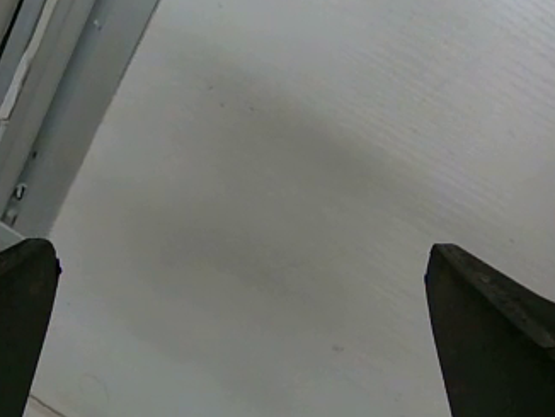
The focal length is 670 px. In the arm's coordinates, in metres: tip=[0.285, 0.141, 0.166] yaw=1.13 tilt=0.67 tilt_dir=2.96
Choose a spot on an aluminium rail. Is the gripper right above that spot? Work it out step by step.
Aluminium rail: at (96, 22)
Going straight down, the gripper lands at: (322, 136)
Offset right in the image ≈ -0.117 m
Offset up in the image ≈ 0.050 m
Image right, in the arm's axes = (cos(yaw), sin(yaw)) = (cos(1.13), sin(1.13)) = (0.427, 0.904)
Image up, in the arm's axes = (-sin(yaw), cos(yaw)) = (-0.904, 0.427)
Move = offset right × image right + offset up × image up = -0.117 × (0.427, 0.904) + 0.050 × (-0.904, 0.427) = (-0.095, -0.084) m
New position = tip + move = (0.285, 0.141) + (-0.095, -0.084) = (0.190, 0.057) m
Distance to move = √((-0.095)² + (-0.084)²) = 0.127 m
Lined up (within 0.02 m)? 0.127 ≥ 0.02, so no
